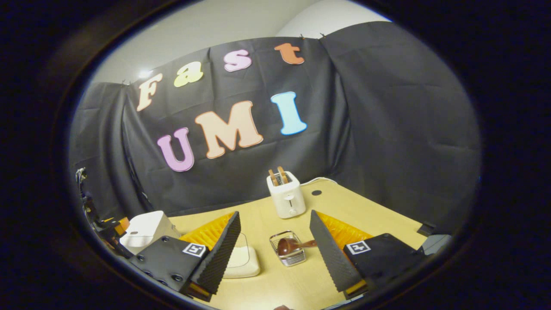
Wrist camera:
Comparing how far point (177, 103) and the spoon at (289, 246) are from the camera, the nearer is the spoon at (289, 246).
Comparing how far point (303, 182) and point (314, 200) are from the camera, the nearer is point (314, 200).
Comparing how far point (158, 149) and point (243, 243) are from the camera, the nearer is point (243, 243).
From the spoon at (289, 246) to point (303, 182) it is 60.6 centimeters.
